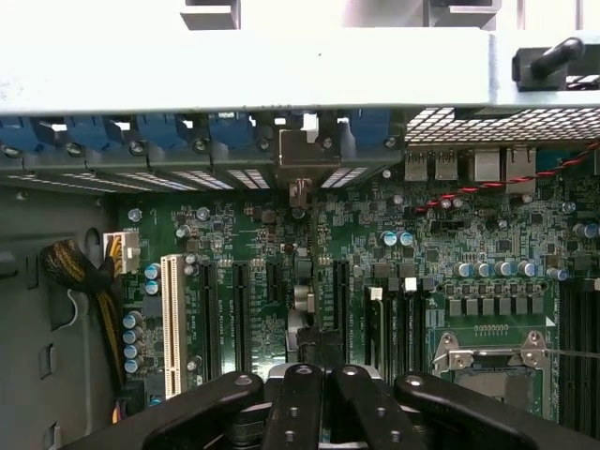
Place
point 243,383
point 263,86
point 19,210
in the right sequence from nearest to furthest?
point 263,86
point 243,383
point 19,210

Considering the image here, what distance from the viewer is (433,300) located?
23.0 centimetres

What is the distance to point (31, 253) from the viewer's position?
0.160 meters

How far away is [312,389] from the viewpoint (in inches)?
3.81

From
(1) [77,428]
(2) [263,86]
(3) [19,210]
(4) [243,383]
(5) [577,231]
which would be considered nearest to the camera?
(2) [263,86]

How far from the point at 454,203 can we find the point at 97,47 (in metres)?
0.197

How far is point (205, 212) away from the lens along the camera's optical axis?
0.226m

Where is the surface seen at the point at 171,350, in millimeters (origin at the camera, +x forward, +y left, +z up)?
(215, 75, -71)

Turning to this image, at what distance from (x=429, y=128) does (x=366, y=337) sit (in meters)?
0.130

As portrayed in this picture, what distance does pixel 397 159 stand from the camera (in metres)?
0.120

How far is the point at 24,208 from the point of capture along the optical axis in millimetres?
156

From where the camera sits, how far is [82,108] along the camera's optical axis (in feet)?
0.253

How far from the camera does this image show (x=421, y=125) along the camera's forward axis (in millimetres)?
159

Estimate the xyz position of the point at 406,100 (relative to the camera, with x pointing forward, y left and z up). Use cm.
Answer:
(7.8, -2.3, 2.7)

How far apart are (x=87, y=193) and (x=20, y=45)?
0.454ft

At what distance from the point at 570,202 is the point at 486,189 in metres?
0.056

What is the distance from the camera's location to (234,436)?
0.304 ft

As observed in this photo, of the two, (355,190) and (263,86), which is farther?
(355,190)

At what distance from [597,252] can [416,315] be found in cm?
12.4

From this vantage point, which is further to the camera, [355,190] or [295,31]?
[355,190]

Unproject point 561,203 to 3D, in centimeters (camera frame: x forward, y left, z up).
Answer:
(23.1, -16.6, 1.6)

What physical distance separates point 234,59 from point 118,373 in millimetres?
213

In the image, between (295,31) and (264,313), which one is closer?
(295,31)
